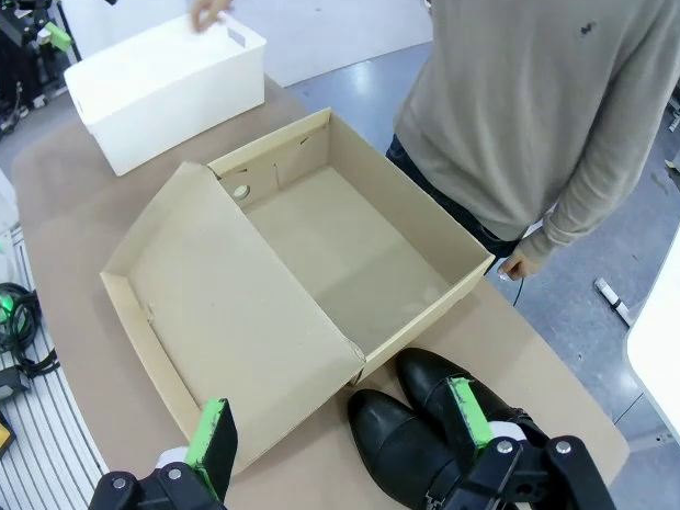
1. Would the point at (x=558, y=389) be farther from the viewpoint than the point at (x=189, y=483)?
Yes.
2. Is the point at (x=336, y=82) at a shallower depth than the point at (x=533, y=385)?
No.
3. Give me the depth of the point at (x=315, y=12). No need to be exact. Reply in plain English.
I'd estimate 236 cm.
